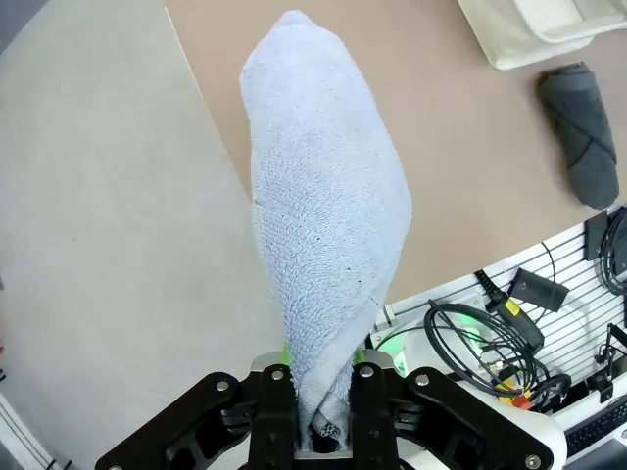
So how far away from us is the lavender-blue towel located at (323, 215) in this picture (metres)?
0.125
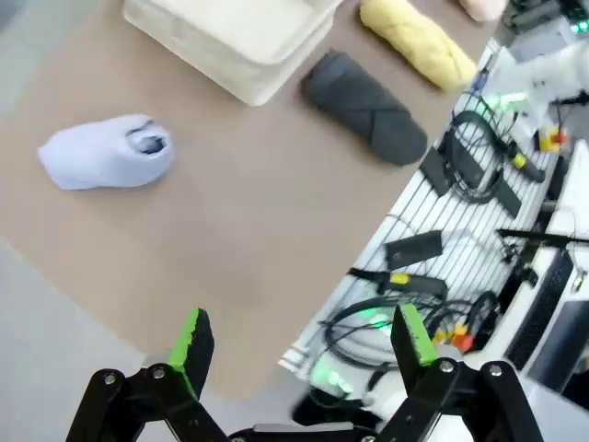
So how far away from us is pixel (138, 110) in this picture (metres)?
0.421
